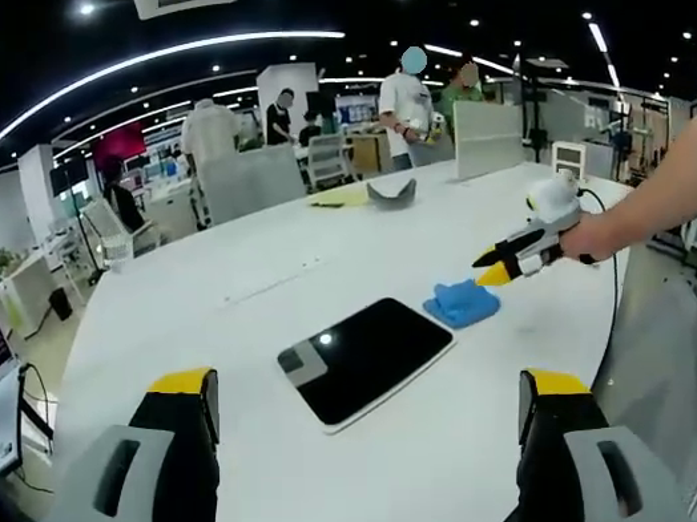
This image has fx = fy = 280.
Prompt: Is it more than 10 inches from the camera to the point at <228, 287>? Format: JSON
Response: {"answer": true}

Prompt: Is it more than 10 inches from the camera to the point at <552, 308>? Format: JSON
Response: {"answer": true}

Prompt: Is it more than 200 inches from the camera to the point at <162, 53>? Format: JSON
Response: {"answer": false}

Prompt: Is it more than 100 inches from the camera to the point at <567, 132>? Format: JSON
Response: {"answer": true}

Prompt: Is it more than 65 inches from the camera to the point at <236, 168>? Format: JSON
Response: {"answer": false}

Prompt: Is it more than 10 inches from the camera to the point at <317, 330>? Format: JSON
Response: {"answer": true}

